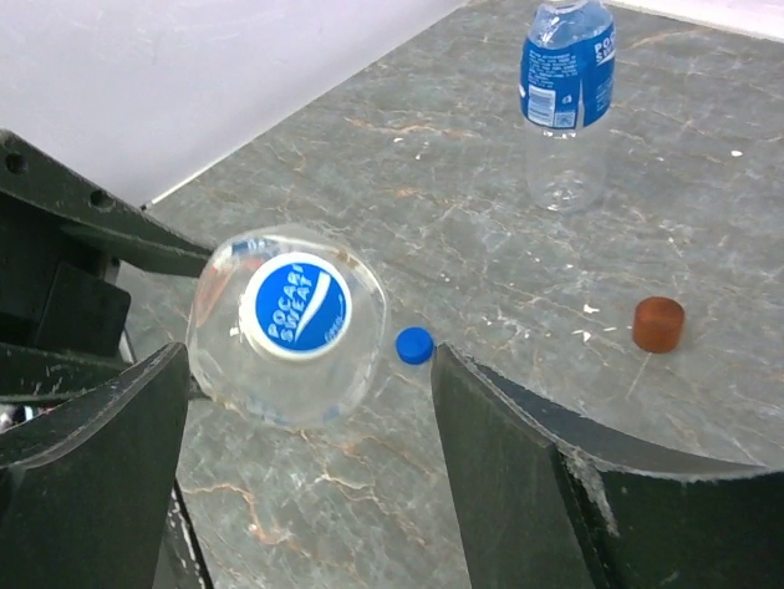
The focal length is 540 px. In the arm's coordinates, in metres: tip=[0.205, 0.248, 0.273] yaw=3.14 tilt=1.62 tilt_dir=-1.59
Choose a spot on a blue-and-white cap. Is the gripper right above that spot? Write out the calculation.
Blue-and-white cap: at (294, 314)
Going straight down, the gripper lands at: (310, 352)
Error right in the picture ≈ 0.000 m
Error up in the picture ≈ 0.002 m
Picture right, in the arm's axes = (cos(yaw), sin(yaw)) = (cos(3.14), sin(3.14)) = (-1.000, 0.002)
Picture up, in the arm's axes = (-sin(yaw), cos(yaw)) = (-0.002, -1.000)
Move = error right · picture right + error up · picture up = 0.000 · (-1.000, 0.002) + 0.002 · (-0.002, -1.000) = (0.000, -0.002) m
New position = tip + move = (0.205, 0.248) + (0.000, -0.002) = (0.205, 0.246) m
Length of the move = √(0.000² + (-0.002)²) = 0.002 m
Lined up (within 0.02 m)? 0.002 < 0.02, so yes
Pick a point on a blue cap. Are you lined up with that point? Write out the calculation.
Blue cap: at (416, 345)
Going straight down, the gripper lands at: (310, 352)
Error right in the picture ≈ 0.003 m
Error up in the picture ≈ 0.171 m
Picture right, in the arm's axes = (cos(yaw), sin(yaw)) = (cos(3.14), sin(3.14)) = (-1.000, 0.002)
Picture up, in the arm's axes = (-sin(yaw), cos(yaw)) = (-0.002, -1.000)
Move = error right · picture right + error up · picture up = 0.003 · (-1.000, 0.002) + 0.171 · (-0.002, -1.000) = (-0.003, -0.171) m
New position = tip + move = (0.205, 0.248) + (-0.003, -0.171) = (0.202, 0.077) m
Length of the move = √((-0.003)² + (-0.171)²) = 0.171 m
Lined up (within 0.02 m)? 0.171 ≥ 0.02, so no
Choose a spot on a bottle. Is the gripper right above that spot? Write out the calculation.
Bottle: at (569, 46)
Going straight down, the gripper lands at: (310, 352)
Error right in the picture ≈ 0.153 m
Error up in the picture ≈ 0.277 m
Picture right, in the arm's axes = (cos(yaw), sin(yaw)) = (cos(3.14), sin(3.14)) = (-1.000, 0.002)
Picture up, in the arm's axes = (-sin(yaw), cos(yaw)) = (-0.002, -1.000)
Move = error right · picture right + error up · picture up = 0.153 · (-1.000, 0.002) + 0.277 · (-0.002, -1.000) = (-0.154, -0.277) m
New position = tip + move = (0.205, 0.248) + (-0.154, -0.277) = (0.051, -0.029) m
Length of the move = √((-0.154)² + (-0.277)²) = 0.317 m
Lined up (within 0.02 m)? 0.317 ≥ 0.02, so no
